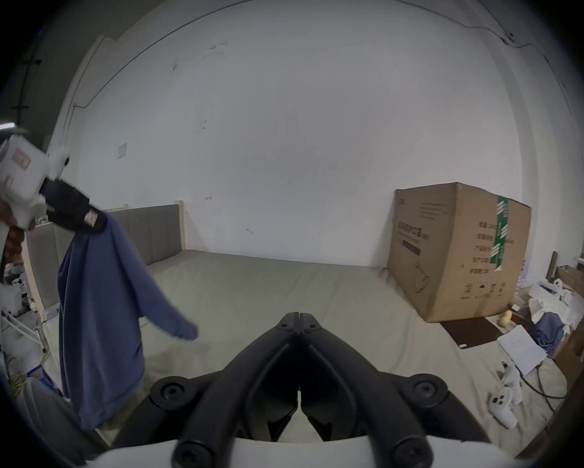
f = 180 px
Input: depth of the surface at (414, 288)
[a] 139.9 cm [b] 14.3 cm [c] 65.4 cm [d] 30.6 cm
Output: [c] 65.4 cm
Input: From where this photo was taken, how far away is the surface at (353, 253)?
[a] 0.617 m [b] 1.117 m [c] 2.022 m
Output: [b] 1.117 m
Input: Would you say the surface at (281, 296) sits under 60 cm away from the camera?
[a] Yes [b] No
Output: [b] No
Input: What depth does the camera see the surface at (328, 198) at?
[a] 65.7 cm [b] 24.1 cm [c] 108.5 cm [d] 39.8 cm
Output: [c] 108.5 cm
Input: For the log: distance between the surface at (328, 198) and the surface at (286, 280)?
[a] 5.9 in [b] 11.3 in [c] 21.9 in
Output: [c] 21.9 in
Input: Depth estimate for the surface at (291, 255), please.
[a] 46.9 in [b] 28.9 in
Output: [a] 46.9 in
